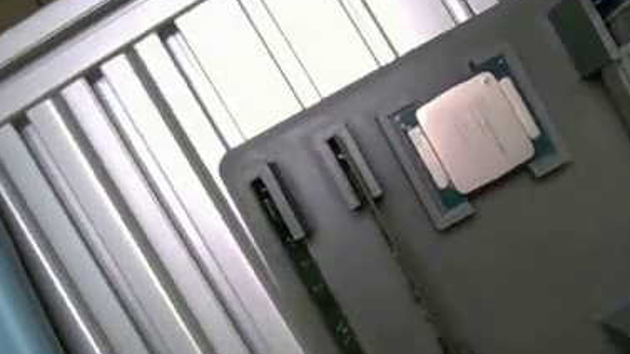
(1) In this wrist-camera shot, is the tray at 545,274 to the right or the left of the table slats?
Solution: right
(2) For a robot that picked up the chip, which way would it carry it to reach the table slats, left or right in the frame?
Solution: left
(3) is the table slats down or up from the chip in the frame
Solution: up
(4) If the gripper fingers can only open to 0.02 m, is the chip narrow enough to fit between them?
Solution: No.
